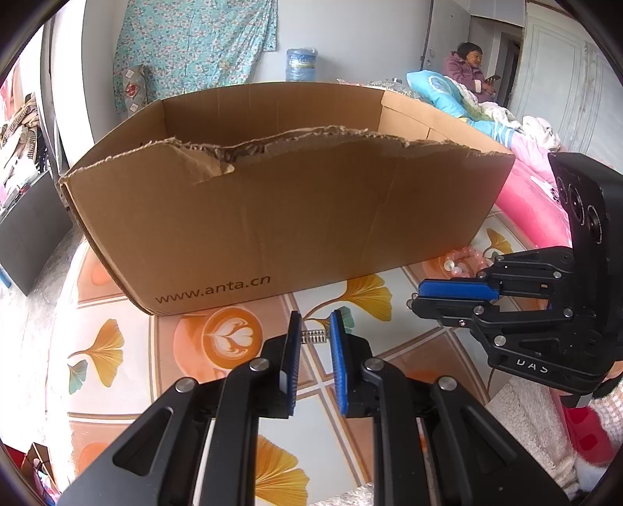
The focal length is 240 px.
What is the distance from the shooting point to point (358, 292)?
0.559 feet

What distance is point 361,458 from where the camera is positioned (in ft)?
0.31

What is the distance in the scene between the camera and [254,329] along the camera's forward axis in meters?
0.15

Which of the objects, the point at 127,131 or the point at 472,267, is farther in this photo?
the point at 472,267

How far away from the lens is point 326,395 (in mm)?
120

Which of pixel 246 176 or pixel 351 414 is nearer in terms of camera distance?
pixel 351 414

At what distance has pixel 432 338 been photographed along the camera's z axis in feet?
0.48

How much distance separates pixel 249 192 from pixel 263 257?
43mm

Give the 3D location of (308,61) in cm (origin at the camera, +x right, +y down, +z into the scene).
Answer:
(-2.0, -155.7, 137.7)

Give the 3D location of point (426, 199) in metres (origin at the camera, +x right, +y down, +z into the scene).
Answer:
(0.073, -0.039, 0.135)

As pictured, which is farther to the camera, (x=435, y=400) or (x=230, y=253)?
(x=230, y=253)

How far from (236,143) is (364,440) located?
0.32 m

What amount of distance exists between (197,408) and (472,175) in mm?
196

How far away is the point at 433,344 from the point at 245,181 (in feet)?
0.50

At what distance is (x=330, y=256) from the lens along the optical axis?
14.8 cm

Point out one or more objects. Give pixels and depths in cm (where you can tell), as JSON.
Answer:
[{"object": "person", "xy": [471, 66]}, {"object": "pink bead bracelet", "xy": [463, 259]}, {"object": "water bottle", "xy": [301, 64]}, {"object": "big torn cardboard box", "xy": [272, 218], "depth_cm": 11.1}]

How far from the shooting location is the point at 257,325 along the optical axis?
0.486ft

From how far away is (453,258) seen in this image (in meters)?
0.19
